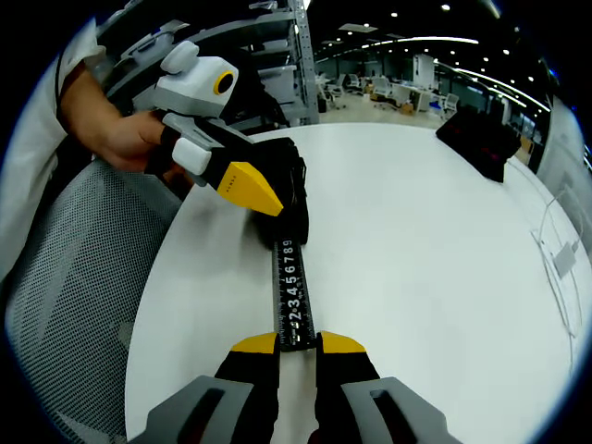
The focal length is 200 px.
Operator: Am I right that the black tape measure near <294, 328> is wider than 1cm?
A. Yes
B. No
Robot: A
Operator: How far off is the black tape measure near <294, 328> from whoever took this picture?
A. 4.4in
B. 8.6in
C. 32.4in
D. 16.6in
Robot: A
